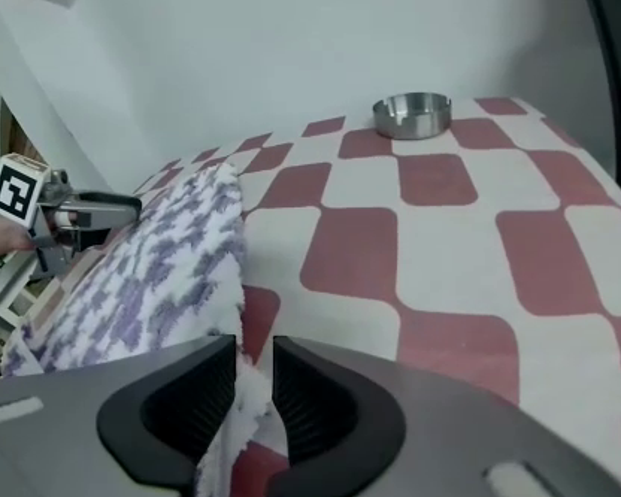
I want to know how far the spot at (453, 263) is from the camera. Answer in a sentence.
I'd estimate 14.0 cm.

Compute the depth of the spot at (366, 108) in camera coordinates. Tell me briefly.
37.1 cm or so.

Along the viewing direction, how far away is the spot at (96, 67)? Answer in a sentence.
The depth is 31.1 cm.

Using depth, how far is the spot at (96, 67) from the spot at (375, 420)? Answer in a sentence.
My estimate is 82.4 cm.

